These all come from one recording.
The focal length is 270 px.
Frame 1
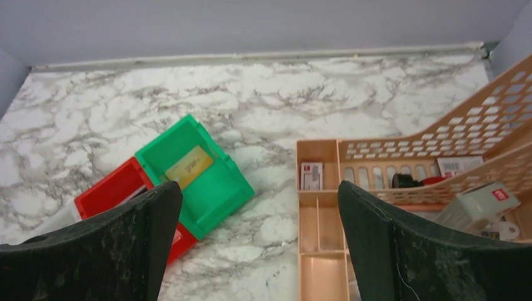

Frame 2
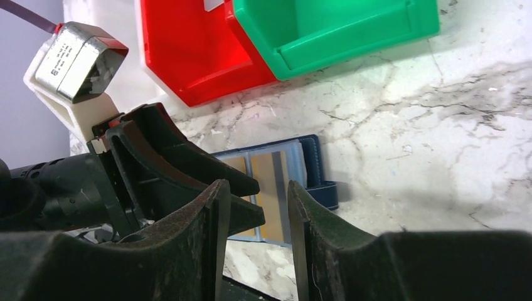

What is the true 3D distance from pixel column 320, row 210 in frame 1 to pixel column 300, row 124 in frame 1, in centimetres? 17 centimeters
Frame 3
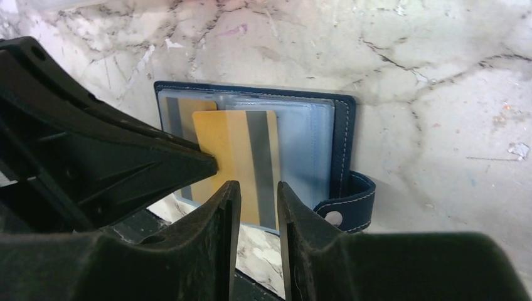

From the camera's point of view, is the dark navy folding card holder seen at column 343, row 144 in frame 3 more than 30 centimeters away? no
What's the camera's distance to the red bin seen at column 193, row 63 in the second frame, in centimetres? 30 centimeters
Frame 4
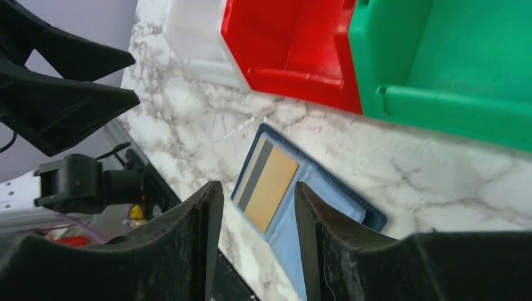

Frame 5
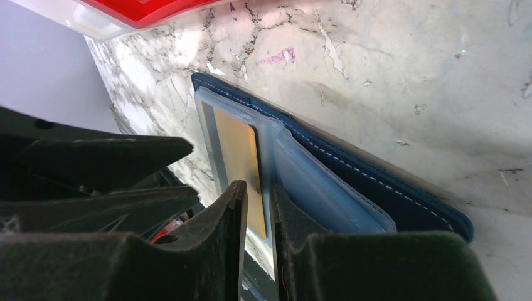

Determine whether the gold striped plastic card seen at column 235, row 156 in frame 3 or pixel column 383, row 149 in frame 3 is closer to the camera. pixel column 383, row 149 in frame 3
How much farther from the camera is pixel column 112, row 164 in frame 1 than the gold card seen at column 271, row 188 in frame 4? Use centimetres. 29 centimeters
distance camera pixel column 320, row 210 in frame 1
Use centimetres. 45 centimeters
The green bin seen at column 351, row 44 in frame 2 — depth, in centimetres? 19 centimeters
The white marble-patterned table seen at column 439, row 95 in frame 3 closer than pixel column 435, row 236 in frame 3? no
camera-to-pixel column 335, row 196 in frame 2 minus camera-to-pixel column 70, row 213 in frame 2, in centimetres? 4 centimeters
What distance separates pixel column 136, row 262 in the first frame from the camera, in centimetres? 10 centimeters
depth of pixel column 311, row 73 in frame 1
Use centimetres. 59 centimeters
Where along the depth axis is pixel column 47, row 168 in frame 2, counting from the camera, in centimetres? 19 centimeters
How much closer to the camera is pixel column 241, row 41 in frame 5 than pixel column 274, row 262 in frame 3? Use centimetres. 9 centimeters
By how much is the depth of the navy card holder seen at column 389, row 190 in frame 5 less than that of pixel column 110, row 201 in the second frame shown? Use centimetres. 9 centimeters
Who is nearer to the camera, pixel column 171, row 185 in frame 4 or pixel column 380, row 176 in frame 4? pixel column 380, row 176 in frame 4
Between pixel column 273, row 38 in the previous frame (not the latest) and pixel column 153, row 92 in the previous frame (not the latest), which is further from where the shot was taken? pixel column 153, row 92 in the previous frame (not the latest)
